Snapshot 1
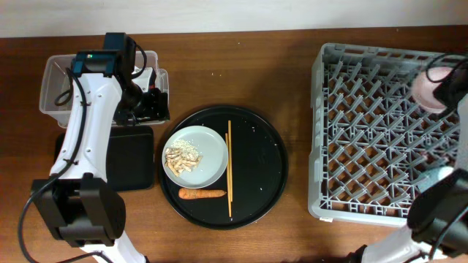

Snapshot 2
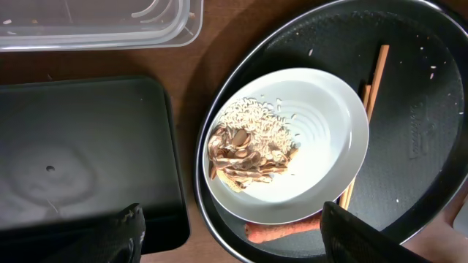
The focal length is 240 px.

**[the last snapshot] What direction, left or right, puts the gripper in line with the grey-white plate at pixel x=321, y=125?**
The side of the gripper that the grey-white plate at pixel x=321, y=125 is on is the right.

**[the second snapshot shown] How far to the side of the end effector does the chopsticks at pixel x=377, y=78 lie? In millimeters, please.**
The side offset from the fingertips to the chopsticks at pixel x=377, y=78 works out to 156 mm right.

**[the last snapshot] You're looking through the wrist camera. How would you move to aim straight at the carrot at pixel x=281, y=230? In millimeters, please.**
Pointing the fingers straight at the carrot at pixel x=281, y=230 calls for a shift of 58 mm right and 166 mm down.

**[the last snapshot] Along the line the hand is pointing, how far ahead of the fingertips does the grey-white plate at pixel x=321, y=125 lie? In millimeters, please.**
Along the gripper's pointing direction, the grey-white plate at pixel x=321, y=125 lies ahead of the fingertips by 173 mm.

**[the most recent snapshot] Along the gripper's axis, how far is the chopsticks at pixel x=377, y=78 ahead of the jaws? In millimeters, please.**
Moving straight along its axis, the tool tip reaches the level of the chopsticks at pixel x=377, y=78 after 187 mm.

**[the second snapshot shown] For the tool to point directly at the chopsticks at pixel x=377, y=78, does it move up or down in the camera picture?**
To point straight at the chopsticks at pixel x=377, y=78, the robot's hand shifts in its camera picture up.

